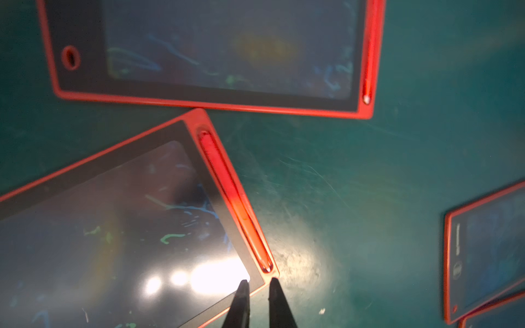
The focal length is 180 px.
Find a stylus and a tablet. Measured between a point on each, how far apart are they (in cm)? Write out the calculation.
Stylus: at (208, 145), depth: about 12.8 cm
Tablet: at (133, 243), depth: about 12.6 cm
Gap across the image: about 8.0 cm
Depth gap = 12.8 - 12.6 = 0.2 cm
Total distance = sqrt(gap across the image^2 + depth gap^2) = sqrt(8.0^2 + 0.2^2) = 8.0 cm
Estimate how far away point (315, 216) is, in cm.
16.1
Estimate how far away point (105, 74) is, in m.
0.11
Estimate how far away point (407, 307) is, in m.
0.21
